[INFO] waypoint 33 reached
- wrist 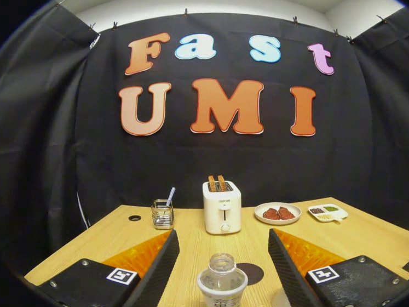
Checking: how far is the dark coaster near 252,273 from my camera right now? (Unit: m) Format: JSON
{"value_m": 0.303}
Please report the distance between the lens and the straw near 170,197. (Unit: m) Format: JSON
{"value_m": 0.561}
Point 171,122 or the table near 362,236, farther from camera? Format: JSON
{"value": "point 171,122"}
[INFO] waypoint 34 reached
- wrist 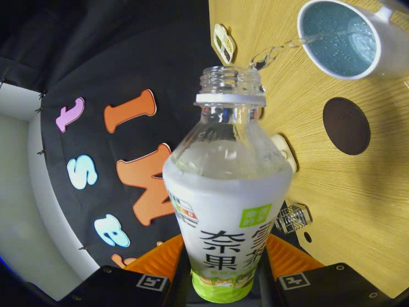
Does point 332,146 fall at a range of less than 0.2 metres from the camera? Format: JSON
{"value": false}
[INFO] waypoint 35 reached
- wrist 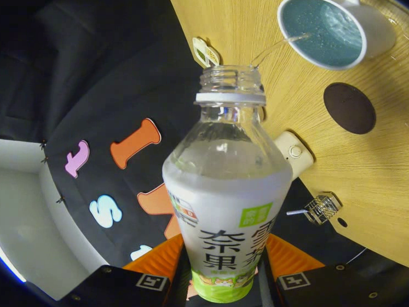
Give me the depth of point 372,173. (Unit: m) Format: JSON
{"value_m": 0.210}
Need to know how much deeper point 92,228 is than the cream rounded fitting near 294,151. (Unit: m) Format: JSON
{"value_m": 0.433}
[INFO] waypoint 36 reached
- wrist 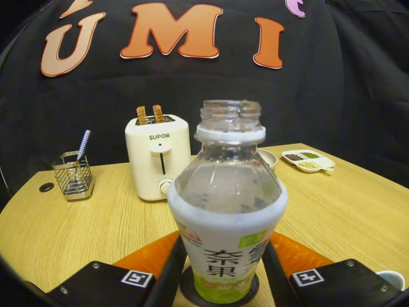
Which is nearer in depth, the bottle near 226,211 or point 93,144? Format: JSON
{"value": "bottle near 226,211"}
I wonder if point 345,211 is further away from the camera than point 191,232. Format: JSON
{"value": true}
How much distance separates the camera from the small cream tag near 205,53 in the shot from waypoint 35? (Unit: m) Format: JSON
{"value_m": 0.468}
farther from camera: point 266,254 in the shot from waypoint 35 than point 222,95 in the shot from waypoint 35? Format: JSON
{"value": true}
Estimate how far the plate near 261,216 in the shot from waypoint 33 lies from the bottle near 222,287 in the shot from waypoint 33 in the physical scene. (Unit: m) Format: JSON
{"value_m": 0.487}
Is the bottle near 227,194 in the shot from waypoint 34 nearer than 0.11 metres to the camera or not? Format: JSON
{"value": true}
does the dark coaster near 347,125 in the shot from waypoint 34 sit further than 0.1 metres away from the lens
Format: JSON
{"value": true}
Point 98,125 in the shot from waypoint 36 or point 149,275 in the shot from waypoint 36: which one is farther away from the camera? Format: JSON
{"value": "point 98,125 in the shot from waypoint 36"}
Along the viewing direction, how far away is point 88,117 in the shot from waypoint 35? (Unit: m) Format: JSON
{"value_m": 0.861}
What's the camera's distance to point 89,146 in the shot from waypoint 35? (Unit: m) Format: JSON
{"value_m": 0.838}
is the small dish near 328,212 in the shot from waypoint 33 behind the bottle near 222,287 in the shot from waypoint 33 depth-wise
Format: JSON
{"value": true}
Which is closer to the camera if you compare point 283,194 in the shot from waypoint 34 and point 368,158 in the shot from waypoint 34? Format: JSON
{"value": "point 283,194 in the shot from waypoint 34"}
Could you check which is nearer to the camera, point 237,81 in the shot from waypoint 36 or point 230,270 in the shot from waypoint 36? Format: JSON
{"value": "point 230,270 in the shot from waypoint 36"}
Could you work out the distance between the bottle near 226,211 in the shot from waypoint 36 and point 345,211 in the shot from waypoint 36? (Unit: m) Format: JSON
{"value_m": 0.331}
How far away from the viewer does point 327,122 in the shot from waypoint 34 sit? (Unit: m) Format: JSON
{"value_m": 0.233}
